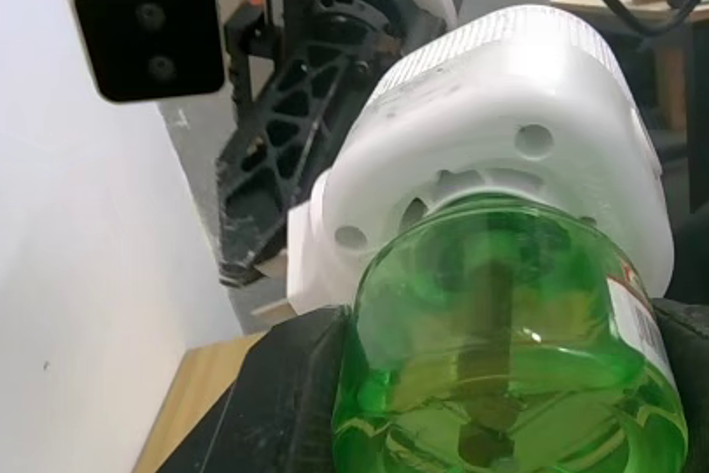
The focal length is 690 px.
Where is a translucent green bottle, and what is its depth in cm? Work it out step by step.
Location: (510, 417)
Edge pixels: (334, 430), (655, 329)
Size in pixels = sqrt((655 - 334)**2 + (430 - 329)**2) = 337 px
Actual size ~ 3.9 cm
Depth = focal length * actual size / size in pixels = 690 * 3.9 / 337 = 8.0 cm
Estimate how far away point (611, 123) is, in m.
0.096
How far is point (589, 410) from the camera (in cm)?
7.6
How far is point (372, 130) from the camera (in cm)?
10.3
